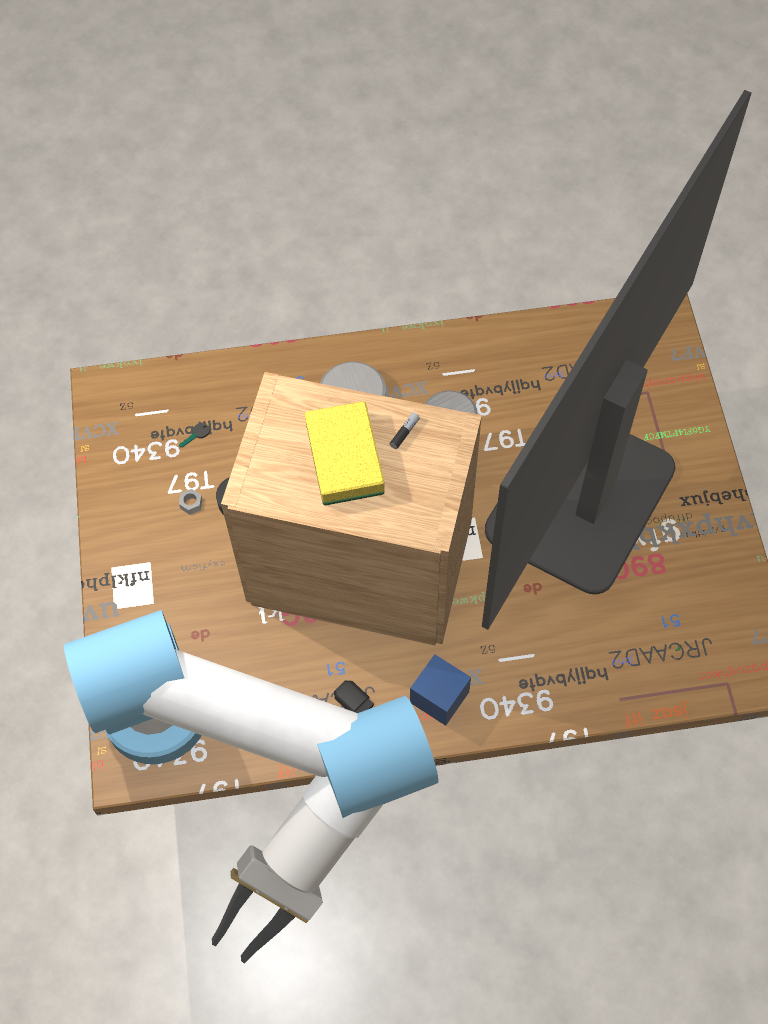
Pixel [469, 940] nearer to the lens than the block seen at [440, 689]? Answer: no
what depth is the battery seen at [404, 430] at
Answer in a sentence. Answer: Relative to the camera, the battery seen at [404, 430] sits at a depth of 1.45 meters.
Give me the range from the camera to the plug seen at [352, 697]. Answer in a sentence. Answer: From the viewpoint of this photo, the plug seen at [352, 697] is 1.58 meters away.
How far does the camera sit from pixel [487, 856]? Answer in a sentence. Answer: The range from the camera to pixel [487, 856] is 2.11 meters.
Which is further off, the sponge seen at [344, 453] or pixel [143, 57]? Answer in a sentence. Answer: Of the sponge seen at [344, 453] and pixel [143, 57], the more distant from the viewpoint is pixel [143, 57].
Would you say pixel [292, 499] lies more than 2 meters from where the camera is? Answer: no
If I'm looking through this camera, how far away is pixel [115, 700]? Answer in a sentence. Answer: The distance between the lens and pixel [115, 700] is 1.30 meters.
